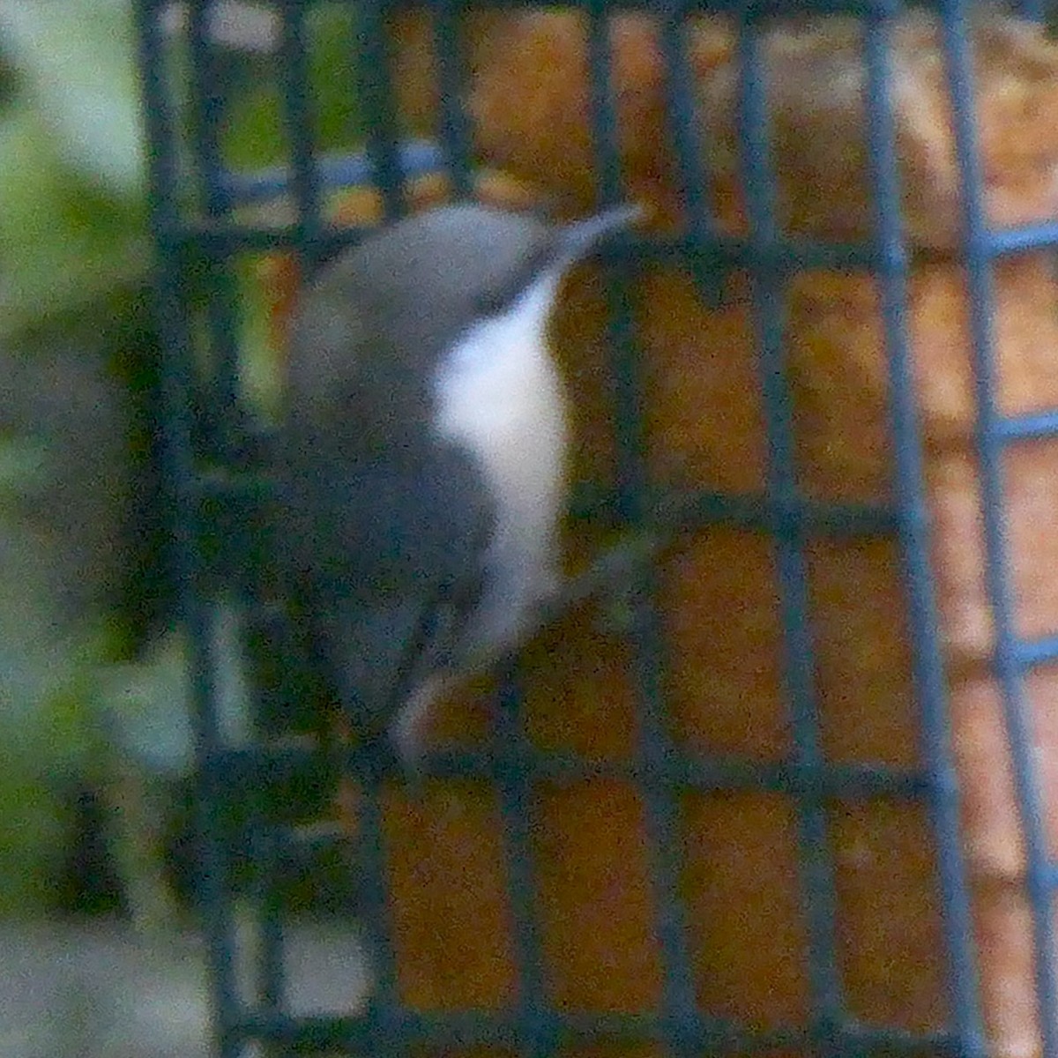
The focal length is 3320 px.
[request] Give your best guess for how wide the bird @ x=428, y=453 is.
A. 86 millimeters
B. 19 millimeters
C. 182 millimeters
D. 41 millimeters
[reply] D
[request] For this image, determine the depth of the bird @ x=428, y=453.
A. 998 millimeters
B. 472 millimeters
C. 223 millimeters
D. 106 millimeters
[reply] B
